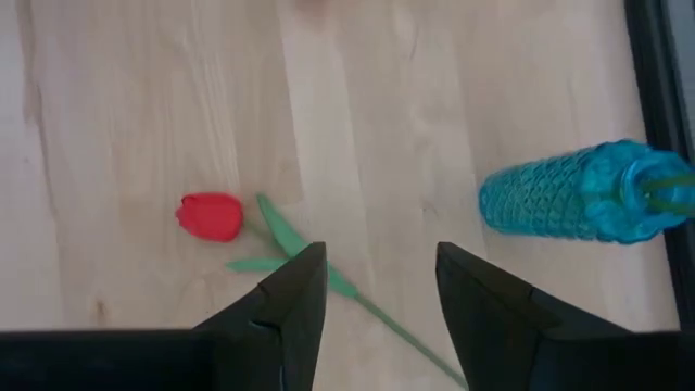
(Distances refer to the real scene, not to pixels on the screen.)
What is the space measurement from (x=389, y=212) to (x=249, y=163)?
0.390 feet

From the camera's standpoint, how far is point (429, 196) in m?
0.288

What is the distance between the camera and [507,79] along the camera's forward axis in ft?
0.978

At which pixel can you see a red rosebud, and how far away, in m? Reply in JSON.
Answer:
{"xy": [210, 215], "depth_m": 0.245}

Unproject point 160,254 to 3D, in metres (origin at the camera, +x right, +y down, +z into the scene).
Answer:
(-0.145, 0.044, 0.268)

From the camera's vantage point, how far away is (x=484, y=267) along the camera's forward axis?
0.087m

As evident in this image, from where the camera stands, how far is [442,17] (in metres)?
0.296

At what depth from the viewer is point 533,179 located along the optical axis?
21.9 centimetres

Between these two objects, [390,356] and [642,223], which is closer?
[642,223]

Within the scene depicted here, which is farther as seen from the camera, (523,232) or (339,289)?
(339,289)

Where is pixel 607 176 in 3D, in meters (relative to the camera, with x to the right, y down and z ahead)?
(0.129, -0.010, 0.172)

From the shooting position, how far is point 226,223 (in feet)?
0.811

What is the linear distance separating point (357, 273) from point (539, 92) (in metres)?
0.219

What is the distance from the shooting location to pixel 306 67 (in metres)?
0.285

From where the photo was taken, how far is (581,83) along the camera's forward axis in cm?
30.3

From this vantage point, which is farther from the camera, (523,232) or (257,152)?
(257,152)

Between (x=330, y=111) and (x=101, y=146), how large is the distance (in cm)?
18.1

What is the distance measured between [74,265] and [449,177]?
301 mm
